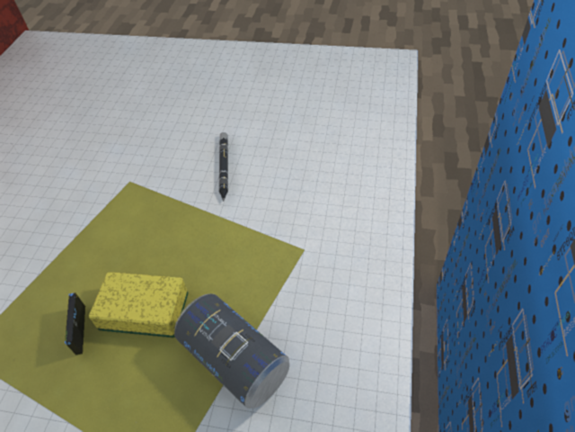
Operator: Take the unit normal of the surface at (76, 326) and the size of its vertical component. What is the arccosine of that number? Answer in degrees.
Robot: 88°.
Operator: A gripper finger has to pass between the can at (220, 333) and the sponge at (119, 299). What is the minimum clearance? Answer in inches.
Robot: 0.6 in.
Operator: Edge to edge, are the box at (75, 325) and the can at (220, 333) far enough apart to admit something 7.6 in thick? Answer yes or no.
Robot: No.
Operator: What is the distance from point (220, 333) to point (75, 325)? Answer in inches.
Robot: 7.4 in.
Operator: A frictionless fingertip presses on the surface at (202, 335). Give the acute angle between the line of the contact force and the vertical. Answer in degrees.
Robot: 30°.
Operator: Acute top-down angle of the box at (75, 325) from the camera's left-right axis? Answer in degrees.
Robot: 78°.
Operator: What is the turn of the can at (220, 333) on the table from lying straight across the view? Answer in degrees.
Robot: 43°.
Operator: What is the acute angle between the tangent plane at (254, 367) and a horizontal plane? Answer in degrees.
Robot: 9°.
